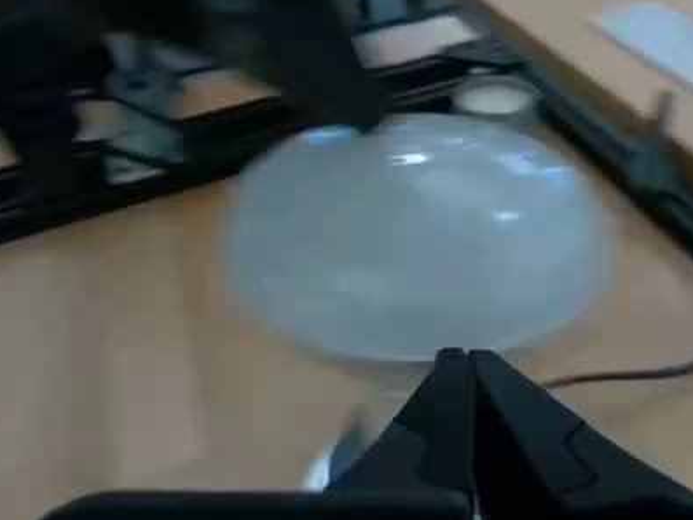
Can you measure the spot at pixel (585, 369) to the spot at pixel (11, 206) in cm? 41.1 cm
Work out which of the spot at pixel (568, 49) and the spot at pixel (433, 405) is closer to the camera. That would be the spot at pixel (433, 405).
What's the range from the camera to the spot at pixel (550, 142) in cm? Maybe 43.3 cm.
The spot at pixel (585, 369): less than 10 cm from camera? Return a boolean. False
